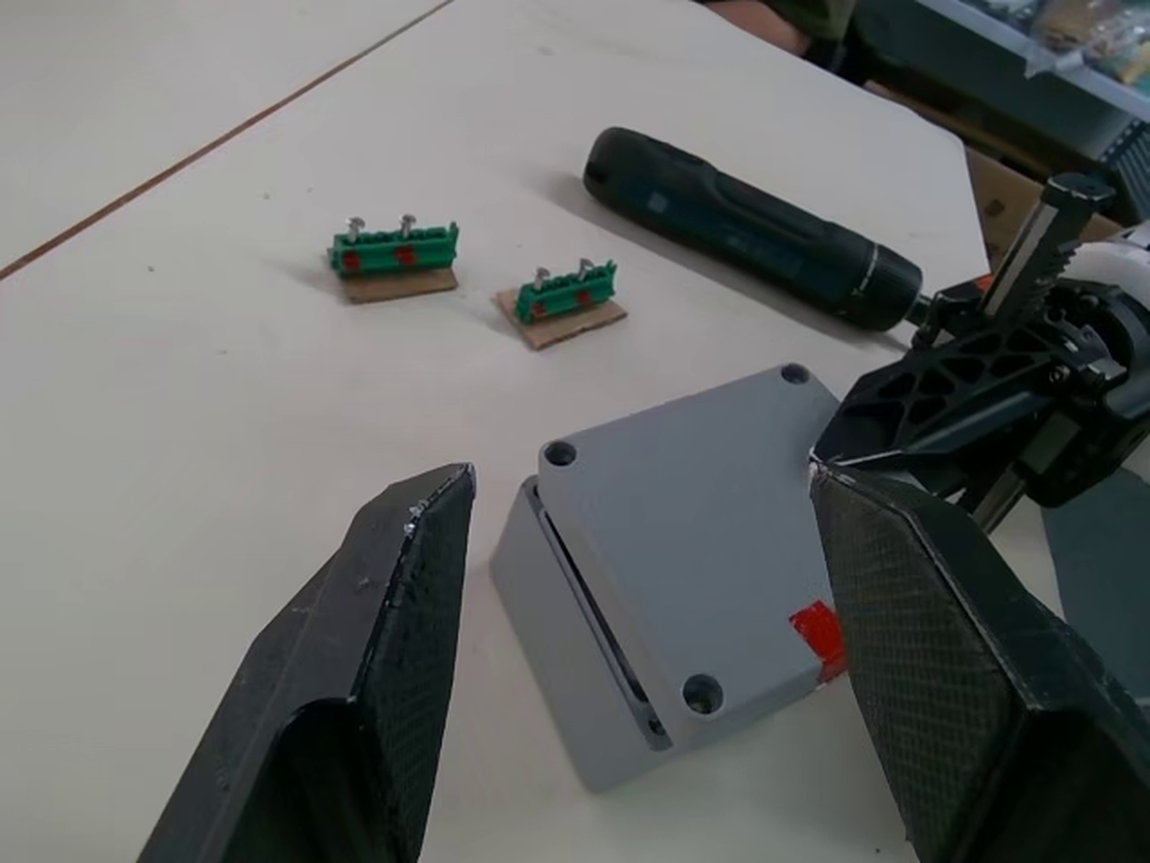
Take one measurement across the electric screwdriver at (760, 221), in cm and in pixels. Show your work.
Physical size ≈ 3.6 cm
Endpoints: (739, 266), (772, 196)
Size in the image = √((772 - 739)² + (266 - 196)²) = 77 px
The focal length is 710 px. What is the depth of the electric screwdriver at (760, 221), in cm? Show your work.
Distance from the camera = focal length × physical size / size in the image = 710 × 3.6 / 77 = 33.2 cm
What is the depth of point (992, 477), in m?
0.19
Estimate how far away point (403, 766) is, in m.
0.06
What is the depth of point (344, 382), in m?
0.23
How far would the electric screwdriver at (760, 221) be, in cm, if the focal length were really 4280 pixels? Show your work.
Distance from the camera = focal length × physical size / size in the image = 4280 × 3.6 / 77 = 200.1 cm
